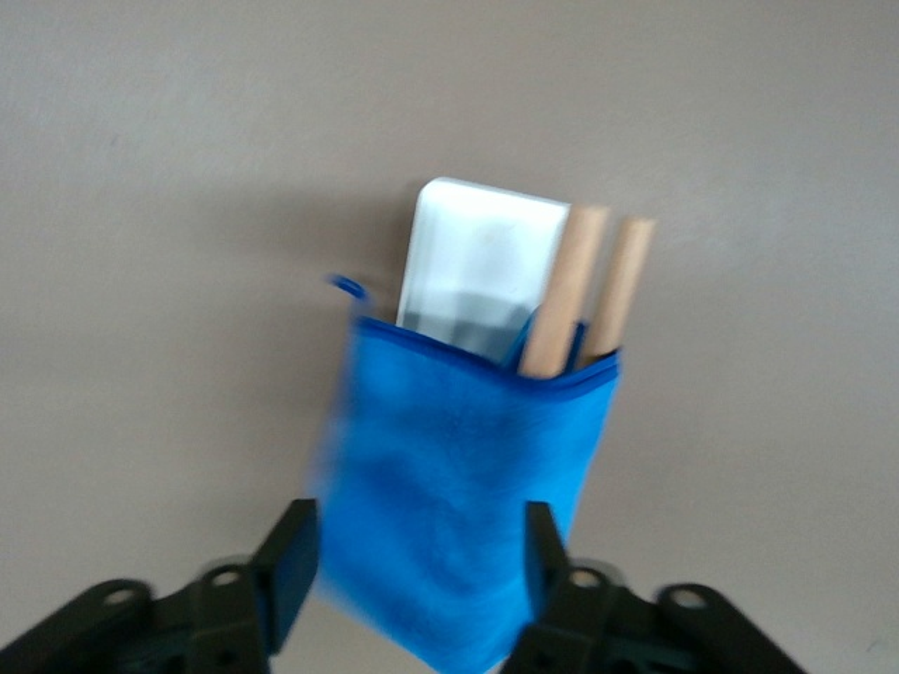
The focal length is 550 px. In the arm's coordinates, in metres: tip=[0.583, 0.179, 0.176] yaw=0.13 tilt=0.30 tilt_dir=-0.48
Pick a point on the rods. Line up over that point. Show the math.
Rods: at (569, 282)
Going straight down, the gripper lands at: (387, 449)
Gap right in the image: about 0.069 m
Gap up in the image: about 0.071 m
Image right, in the arm's axes = (cos(yaw), sin(yaw)) = (cos(0.13), sin(0.13)) = (0.992, 0.130)
Image up, in the arm's axes = (-sin(yaw), cos(yaw)) = (-0.130, 0.992)
Move = gap right * image right + gap up * image up = 0.069 * (0.992, 0.130) + 0.071 * (-0.130, 0.992) = (0.059, 0.079) m
New position = tip + move = (0.583, 0.179) + (0.059, 0.079) = (0.642, 0.258) m
Distance to move = sqrt(0.059^2 + 0.079^2) = 0.099 m
Lined up before the move (within 0.02 m)? 0.099 >= 0.02, so no
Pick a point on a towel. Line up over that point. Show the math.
Towel: at (464, 479)
Going straight down, the gripper lands at: (387, 449)
Gap right in the image: about 0.027 m
Gap up in the image: about -0.007 m
Image right, in the arm's axes = (cos(yaw), sin(yaw)) = (cos(0.13), sin(0.13)) = (0.992, 0.130)
Image up, in the arm's axes = (-sin(yaw), cos(yaw)) = (-0.130, 0.992)
Move = gap right * image right + gap up * image up = 0.027 * (0.992, 0.130) + (-0.007) * (-0.130, 0.992) = (0.028, -0.003) m
New position = tip + move = (0.583, 0.179) + (0.028, -0.003) = (0.611, 0.176) m
Distance to move = sqrt(0.028^2 + (-0.003)^2) = 0.028 m
Lined up before the move (within 0.02 m)? 0.028 >= 0.02, so no
